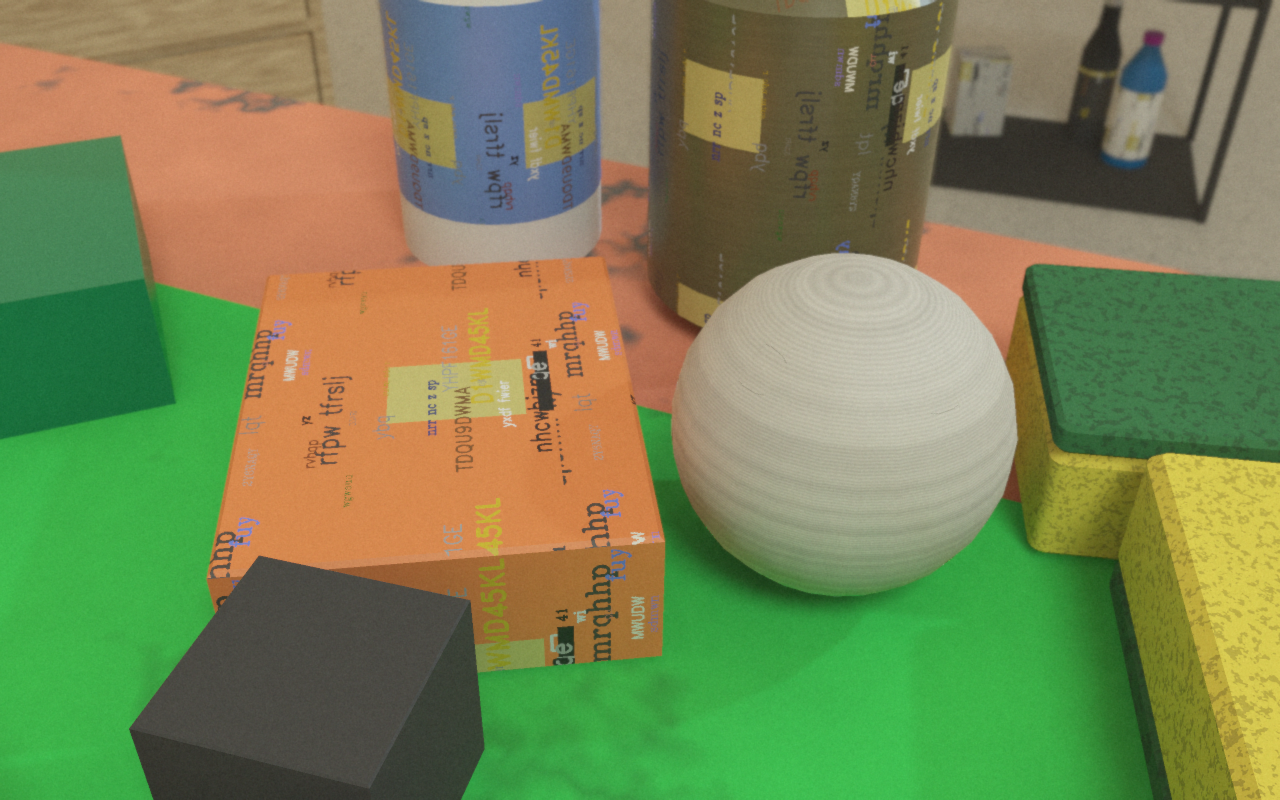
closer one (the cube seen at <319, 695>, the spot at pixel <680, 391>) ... cube seen at <319, 695>
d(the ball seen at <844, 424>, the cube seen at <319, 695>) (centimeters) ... 8.2
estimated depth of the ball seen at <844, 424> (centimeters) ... 18.8
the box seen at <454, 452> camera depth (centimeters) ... 21.2
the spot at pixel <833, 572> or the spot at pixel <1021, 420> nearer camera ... spot at pixel <833, 572>
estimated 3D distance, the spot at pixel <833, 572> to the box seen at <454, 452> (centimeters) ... 6.4
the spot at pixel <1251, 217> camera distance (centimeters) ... 186.8
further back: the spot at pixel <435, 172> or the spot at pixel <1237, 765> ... spot at pixel <435, 172>
